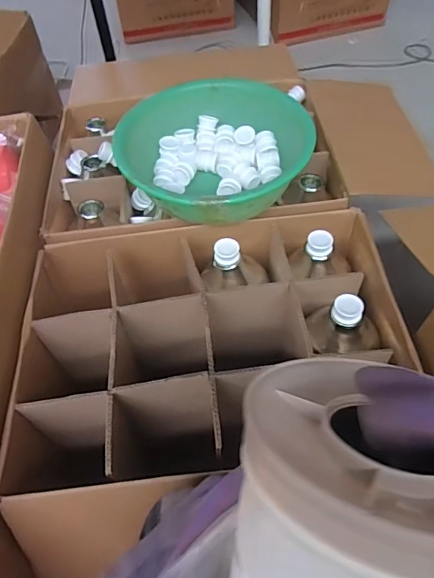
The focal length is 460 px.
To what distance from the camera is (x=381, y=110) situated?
42.09 inches

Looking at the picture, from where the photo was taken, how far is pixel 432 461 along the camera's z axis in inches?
8.87

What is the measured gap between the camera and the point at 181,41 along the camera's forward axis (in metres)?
2.13

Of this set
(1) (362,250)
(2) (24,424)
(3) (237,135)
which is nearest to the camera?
(2) (24,424)

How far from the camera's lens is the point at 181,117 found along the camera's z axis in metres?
0.95

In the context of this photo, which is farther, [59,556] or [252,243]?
[252,243]

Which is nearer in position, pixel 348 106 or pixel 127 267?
pixel 127 267

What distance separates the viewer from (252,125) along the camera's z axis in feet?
3.21

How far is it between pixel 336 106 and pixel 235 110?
28.5 centimetres

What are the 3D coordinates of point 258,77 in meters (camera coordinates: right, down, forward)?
(0.111, -0.561, 1.215)

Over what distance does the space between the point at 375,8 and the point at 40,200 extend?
1811mm

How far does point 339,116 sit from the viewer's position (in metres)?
1.09

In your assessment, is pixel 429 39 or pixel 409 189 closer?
pixel 409 189

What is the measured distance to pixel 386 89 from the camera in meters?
1.09

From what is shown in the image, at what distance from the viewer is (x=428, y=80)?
1.91m

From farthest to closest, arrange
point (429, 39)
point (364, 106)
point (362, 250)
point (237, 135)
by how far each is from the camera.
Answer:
point (429, 39) → point (364, 106) → point (237, 135) → point (362, 250)

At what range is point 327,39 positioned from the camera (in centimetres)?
196.1

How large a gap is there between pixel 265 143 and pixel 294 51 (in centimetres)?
122.0

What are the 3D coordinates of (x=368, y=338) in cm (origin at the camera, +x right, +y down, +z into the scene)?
(25.4, 8.3, 76.6)

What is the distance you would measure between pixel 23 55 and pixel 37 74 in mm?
103

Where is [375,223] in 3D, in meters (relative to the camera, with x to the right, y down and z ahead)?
(0.323, -0.135, 0.934)

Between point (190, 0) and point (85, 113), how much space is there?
1226 millimetres

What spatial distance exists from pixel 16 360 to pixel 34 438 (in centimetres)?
12.4
